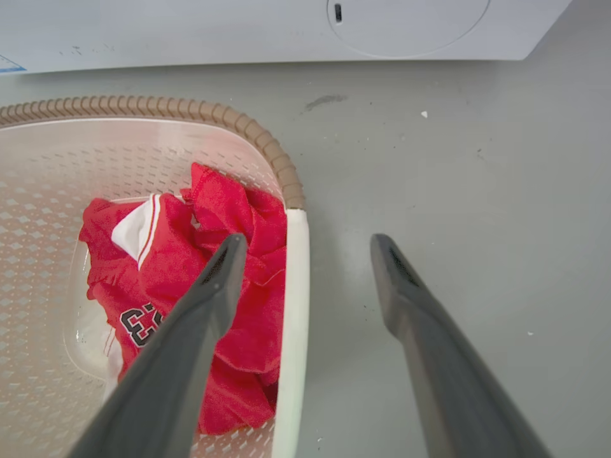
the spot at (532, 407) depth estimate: 0.263 metres
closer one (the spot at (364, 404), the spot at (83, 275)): the spot at (364, 404)
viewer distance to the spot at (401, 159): 0.315 metres
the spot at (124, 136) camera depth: 0.233 metres
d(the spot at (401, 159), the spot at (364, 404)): 0.234 metres
